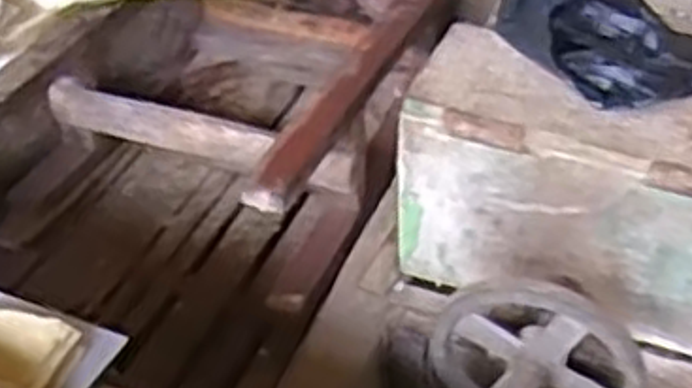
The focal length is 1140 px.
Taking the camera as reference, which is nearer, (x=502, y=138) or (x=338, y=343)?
(x=502, y=138)

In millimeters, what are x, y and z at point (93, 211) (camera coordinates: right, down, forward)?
(-343, 24, 1586)

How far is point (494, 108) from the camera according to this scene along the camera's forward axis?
1.004 metres

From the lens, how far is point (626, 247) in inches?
40.62

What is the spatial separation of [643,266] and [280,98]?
0.848m

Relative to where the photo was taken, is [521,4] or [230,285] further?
[230,285]

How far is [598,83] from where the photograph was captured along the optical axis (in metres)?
0.994

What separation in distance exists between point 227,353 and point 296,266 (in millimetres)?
137

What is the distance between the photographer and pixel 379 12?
60.20 inches

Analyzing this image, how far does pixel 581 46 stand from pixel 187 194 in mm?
789

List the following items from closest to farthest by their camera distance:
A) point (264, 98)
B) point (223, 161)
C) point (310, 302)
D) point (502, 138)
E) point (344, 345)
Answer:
point (502, 138)
point (344, 345)
point (310, 302)
point (223, 161)
point (264, 98)

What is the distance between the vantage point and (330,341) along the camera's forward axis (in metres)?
1.178

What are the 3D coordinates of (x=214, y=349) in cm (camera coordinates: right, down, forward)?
(-16.0, 19.0, 141.5)

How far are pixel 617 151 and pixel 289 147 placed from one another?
0.437 meters

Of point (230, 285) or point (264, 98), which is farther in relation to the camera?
point (264, 98)

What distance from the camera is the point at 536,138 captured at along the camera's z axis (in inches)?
38.91

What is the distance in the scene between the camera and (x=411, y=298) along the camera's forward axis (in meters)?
1.174

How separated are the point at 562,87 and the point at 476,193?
128 millimetres

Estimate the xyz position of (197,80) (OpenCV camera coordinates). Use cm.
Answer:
(-22.8, -17.6, 176.8)

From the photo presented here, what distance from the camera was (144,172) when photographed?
1.630 meters

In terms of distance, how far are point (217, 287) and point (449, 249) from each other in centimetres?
47.8

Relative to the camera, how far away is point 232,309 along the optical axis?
1.443 meters

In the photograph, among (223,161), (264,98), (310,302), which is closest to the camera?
(310,302)
